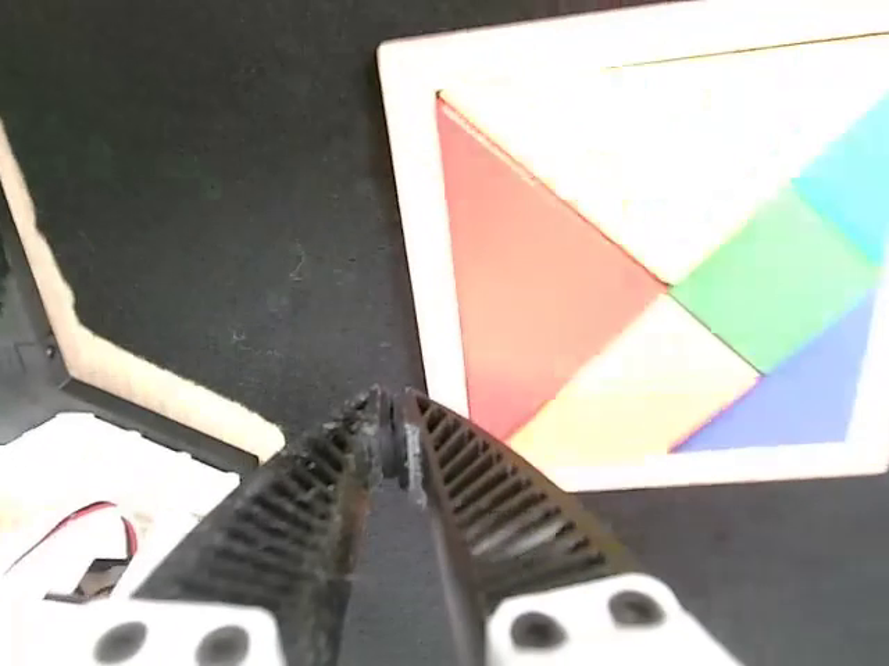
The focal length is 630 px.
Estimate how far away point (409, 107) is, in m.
0.144
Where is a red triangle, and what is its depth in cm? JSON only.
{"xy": [547, 290], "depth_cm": 16.4}
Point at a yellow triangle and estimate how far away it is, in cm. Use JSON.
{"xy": [664, 151], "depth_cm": 14.8}
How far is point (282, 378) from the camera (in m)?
0.179
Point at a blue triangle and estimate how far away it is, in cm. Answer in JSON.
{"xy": [800, 403], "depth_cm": 18.1}
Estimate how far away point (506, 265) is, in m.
0.161
